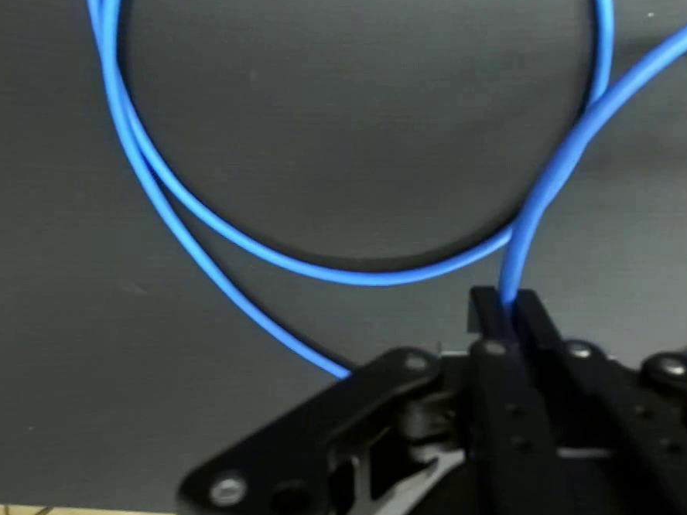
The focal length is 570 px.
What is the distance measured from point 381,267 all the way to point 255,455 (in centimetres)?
18.8

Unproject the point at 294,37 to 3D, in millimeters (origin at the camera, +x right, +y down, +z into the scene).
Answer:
(-19, -88, 231)

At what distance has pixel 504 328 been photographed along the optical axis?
5.44 inches

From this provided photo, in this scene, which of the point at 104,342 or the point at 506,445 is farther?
the point at 104,342

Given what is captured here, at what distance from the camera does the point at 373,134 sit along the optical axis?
244 mm

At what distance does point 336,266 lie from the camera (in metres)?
0.280

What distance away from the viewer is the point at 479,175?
0.801 feet

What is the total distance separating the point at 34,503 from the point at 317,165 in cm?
32.9

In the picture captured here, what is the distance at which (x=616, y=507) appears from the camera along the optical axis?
8.1cm

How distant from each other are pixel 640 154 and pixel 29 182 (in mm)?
278

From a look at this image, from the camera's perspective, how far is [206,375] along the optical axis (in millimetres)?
331

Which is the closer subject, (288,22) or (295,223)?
(288,22)

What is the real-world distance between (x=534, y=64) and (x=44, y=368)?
1.024ft

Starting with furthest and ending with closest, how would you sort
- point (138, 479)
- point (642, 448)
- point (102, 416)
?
point (138, 479) > point (102, 416) > point (642, 448)

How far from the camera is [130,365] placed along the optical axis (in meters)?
0.336

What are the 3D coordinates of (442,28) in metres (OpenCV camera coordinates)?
(0.038, -0.089, 0.218)

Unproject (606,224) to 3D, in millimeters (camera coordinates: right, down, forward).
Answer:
(118, -15, 244)

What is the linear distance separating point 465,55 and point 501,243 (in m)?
0.085

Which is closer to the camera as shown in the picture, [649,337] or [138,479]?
[649,337]

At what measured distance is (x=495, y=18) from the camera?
0.697 feet

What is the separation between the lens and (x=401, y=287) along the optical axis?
280 mm

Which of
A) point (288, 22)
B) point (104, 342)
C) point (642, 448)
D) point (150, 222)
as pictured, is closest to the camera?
point (642, 448)

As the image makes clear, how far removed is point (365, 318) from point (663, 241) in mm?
147
